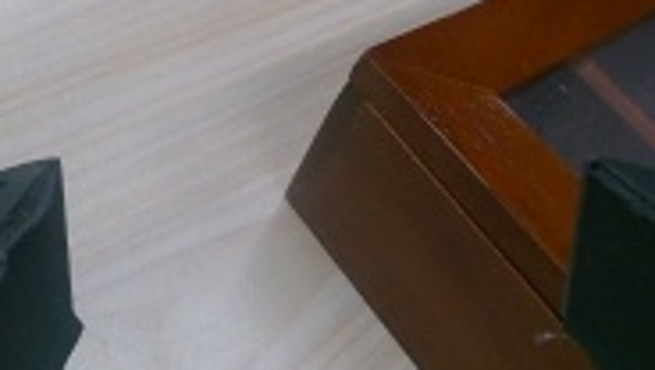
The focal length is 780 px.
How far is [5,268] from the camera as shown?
0.249ft

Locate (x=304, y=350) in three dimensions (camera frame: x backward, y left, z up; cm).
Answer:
(-19.8, 0.7, -4.2)

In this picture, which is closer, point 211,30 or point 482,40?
point 482,40

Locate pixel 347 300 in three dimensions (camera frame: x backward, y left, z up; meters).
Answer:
(-0.210, -0.004, -0.031)

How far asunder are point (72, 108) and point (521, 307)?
13.0 centimetres

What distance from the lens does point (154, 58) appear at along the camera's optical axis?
9.17 inches

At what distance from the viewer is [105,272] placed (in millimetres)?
190

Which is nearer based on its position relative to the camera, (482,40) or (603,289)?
(603,289)

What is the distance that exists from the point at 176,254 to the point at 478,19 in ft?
0.32

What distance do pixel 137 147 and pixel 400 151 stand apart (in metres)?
0.08

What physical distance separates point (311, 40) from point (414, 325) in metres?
0.11

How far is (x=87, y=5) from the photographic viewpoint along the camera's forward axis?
0.772 ft

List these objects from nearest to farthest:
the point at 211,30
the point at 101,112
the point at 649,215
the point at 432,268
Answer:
the point at 649,215 → the point at 432,268 → the point at 101,112 → the point at 211,30

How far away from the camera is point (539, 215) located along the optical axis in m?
0.17

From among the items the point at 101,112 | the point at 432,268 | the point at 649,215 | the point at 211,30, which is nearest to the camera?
the point at 649,215

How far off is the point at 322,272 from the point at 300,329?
0.02 m

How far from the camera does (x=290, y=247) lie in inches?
8.40

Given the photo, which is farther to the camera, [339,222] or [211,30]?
[211,30]

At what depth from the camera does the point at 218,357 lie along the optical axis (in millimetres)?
189

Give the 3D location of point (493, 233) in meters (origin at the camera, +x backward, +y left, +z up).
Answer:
(-0.171, -0.035, -0.010)

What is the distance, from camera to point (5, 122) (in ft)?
0.67

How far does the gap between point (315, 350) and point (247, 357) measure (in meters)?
0.02

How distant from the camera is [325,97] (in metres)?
0.25
